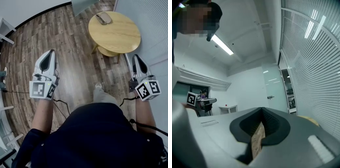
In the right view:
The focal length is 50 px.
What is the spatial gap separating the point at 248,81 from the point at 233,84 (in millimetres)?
1029

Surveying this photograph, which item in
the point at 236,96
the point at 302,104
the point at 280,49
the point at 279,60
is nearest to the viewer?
the point at 302,104

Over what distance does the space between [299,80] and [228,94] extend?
131.48 inches

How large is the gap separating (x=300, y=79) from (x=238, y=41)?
2628 millimetres

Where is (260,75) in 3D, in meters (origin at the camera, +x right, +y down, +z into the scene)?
(0.224, -0.384, 2.331)

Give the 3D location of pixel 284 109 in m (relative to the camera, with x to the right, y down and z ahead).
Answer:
(1.073, 0.971, 1.586)

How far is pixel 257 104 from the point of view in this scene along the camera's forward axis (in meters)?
2.165

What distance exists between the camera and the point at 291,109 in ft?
6.208

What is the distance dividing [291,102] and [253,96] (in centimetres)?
187.7

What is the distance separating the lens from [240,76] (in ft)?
8.963

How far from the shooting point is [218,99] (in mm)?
2391

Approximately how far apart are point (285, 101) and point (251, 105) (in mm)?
1522

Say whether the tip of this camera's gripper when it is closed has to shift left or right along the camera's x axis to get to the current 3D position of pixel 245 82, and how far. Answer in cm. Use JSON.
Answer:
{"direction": "left", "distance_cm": 52.2}

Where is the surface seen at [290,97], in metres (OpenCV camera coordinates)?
(1.571, 0.666, 1.957)

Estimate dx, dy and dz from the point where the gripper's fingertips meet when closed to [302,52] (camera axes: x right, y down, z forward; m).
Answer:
(0.636, -0.511, 0.342)

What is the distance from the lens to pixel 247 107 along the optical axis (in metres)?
2.295

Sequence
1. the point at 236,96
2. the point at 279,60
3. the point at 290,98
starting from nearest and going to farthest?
the point at 279,60
the point at 290,98
the point at 236,96

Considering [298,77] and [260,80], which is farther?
[260,80]

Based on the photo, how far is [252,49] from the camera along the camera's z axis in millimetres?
2346

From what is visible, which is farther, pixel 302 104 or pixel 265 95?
pixel 265 95

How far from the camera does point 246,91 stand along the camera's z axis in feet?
8.032

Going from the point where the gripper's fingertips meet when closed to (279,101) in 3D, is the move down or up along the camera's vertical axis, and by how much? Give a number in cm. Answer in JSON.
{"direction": "down", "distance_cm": 58.1}

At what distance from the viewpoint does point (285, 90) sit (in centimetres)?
181.0

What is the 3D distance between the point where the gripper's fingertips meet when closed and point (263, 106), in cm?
220.2

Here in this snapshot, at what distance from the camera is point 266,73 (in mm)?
1696

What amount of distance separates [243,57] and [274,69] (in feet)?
6.850

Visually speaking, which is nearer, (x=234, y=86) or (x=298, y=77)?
(x=298, y=77)
